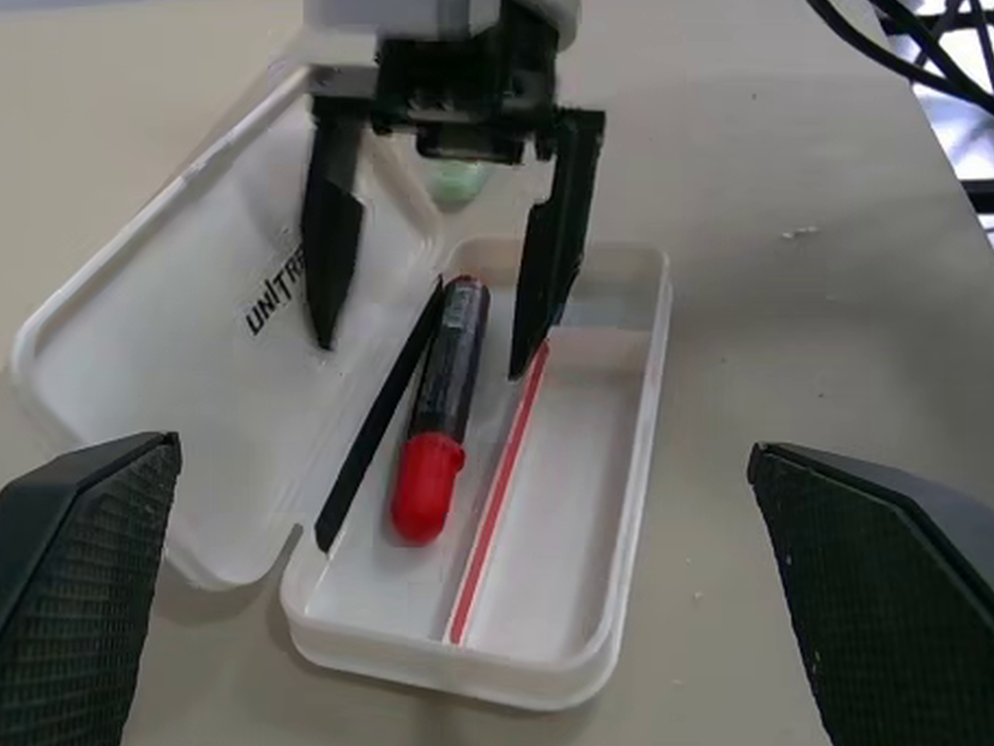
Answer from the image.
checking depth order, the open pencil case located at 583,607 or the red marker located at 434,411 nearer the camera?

open pencil case

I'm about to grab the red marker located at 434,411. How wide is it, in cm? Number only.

1.6

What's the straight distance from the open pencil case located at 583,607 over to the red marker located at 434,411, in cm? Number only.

7.6

